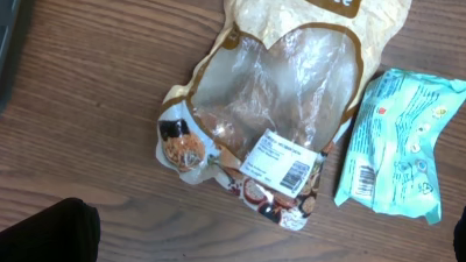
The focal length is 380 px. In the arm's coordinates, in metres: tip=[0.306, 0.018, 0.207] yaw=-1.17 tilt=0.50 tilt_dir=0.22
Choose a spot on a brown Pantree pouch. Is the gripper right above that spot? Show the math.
Brown Pantree pouch: at (253, 121)
Spot straight below the gripper: (248, 142)
Offset right in the picture ≈ 0.003 m
Offset up in the picture ≈ 0.016 m
Picture right, in the arm's axes = (cos(yaw), sin(yaw)) = (cos(-1.17), sin(-1.17)) = (0.390, -0.921)
Picture up, in the arm's axes = (-sin(yaw), cos(yaw)) = (0.921, 0.390)
Move = offset right * picture right + offset up * picture up = 0.003 * (0.390, -0.921) + 0.016 * (0.921, 0.390) = (0.016, 0.003) m
Target = tip + move = (0.306, 0.018) + (0.016, 0.003) = (0.322, 0.021) m
Distance to move = sqrt(0.016^2 + 0.003^2) = 0.016 m
Lined up (within 0.02 m)? 0.016 < 0.02, so yes
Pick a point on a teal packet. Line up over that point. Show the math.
Teal packet: at (414, 99)
Spot straight below the gripper: (248, 142)
Offset right in the picture ≈ 0.125 m
Offset up in the picture ≈ 0.033 m
Picture right, in the arm's axes = (cos(yaw), sin(yaw)) = (cos(-1.17), sin(-1.17)) = (0.390, -0.921)
Picture up, in the arm's axes = (-sin(yaw), cos(yaw)) = (0.921, 0.390)
Move = offset right * picture right + offset up * picture up = 0.125 * (0.390, -0.921) + 0.033 * (0.921, 0.390) = (0.079, -0.102) m
Target = tip + move = (0.306, 0.018) + (0.079, -0.102) = (0.385, -0.084) m
Distance to move = sqrt(0.079^2 + (-0.102)^2) = 0.129 m
Already lined up (within 0.02 m)? 0.129 >= 0.02, so no
